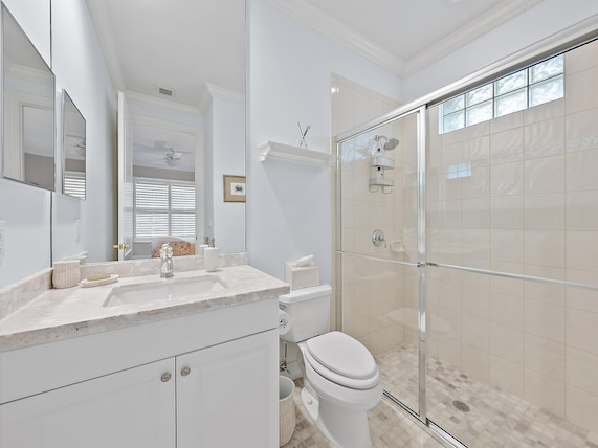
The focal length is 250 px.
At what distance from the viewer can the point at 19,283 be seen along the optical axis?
0.75m

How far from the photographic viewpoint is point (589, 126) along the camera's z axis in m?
1.33

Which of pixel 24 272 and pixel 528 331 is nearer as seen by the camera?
pixel 24 272

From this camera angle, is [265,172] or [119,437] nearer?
[119,437]

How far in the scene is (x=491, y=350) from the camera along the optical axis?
69.7 inches

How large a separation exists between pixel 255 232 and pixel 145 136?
788mm

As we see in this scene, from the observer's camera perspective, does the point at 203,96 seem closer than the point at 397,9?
Yes

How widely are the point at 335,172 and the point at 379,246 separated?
0.67m

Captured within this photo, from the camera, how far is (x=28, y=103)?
2.55 ft

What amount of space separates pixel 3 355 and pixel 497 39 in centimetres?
302

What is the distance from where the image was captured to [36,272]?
0.86 metres

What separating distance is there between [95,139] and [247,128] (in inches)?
31.0

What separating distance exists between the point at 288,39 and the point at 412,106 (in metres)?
0.98

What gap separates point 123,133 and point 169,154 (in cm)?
22

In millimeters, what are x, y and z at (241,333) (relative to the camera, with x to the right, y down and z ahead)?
(-219, 413, 940)

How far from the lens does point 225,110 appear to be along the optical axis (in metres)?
1.50

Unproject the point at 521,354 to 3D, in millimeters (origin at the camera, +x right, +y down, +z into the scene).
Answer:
(1453, 855, 1656)

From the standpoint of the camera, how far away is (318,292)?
63.4 inches

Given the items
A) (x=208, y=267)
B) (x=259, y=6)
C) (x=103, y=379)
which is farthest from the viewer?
(x=259, y=6)

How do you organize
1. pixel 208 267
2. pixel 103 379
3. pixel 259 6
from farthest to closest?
pixel 259 6
pixel 208 267
pixel 103 379

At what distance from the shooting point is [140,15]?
123cm

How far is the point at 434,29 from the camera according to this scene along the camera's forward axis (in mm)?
1995

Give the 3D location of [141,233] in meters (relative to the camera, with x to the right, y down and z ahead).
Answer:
(-0.81, 0.05, 1.27)
